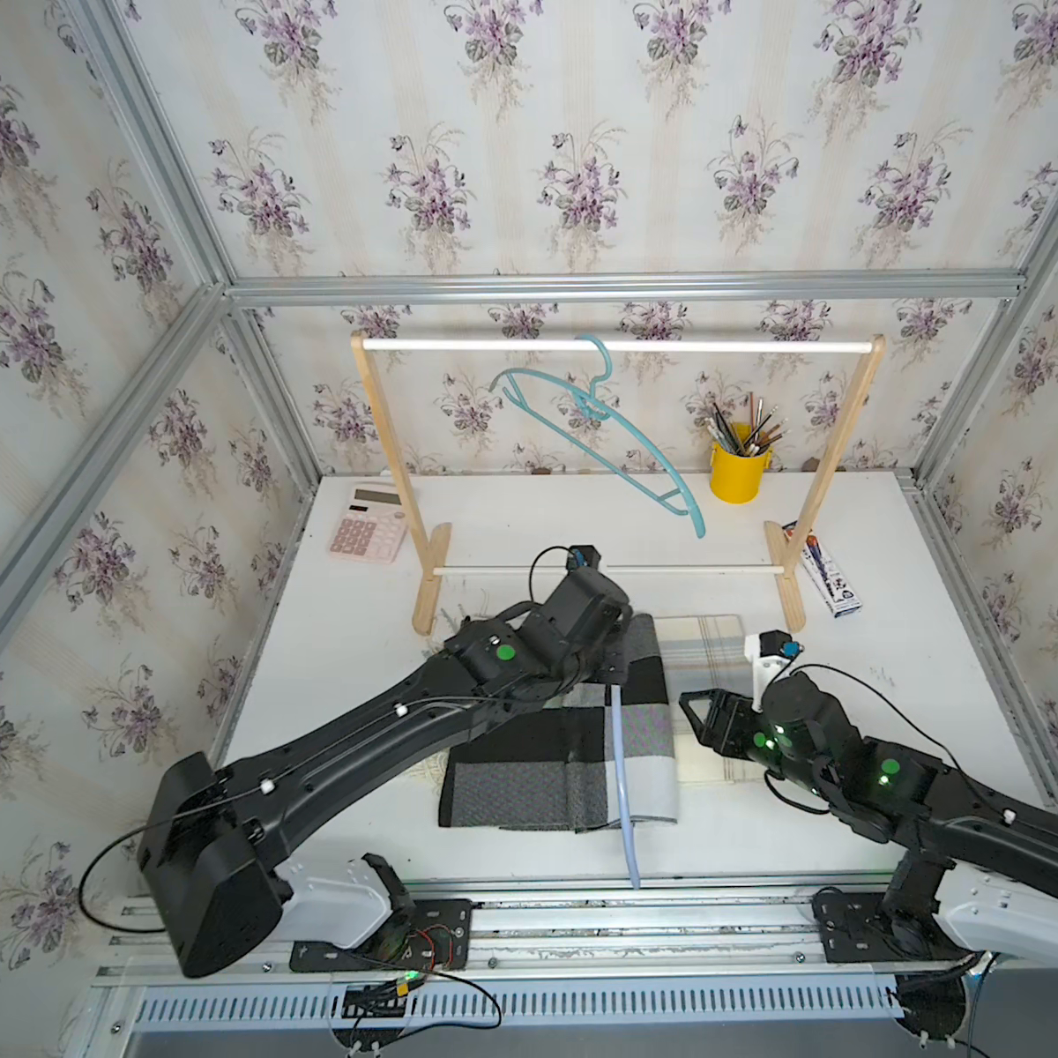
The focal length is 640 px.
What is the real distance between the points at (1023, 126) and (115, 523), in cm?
123.9
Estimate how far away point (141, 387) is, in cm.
78.5
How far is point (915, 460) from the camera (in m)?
1.26
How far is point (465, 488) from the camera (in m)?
1.27
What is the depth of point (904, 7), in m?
0.74
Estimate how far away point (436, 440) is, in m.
1.21
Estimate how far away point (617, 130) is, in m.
0.84
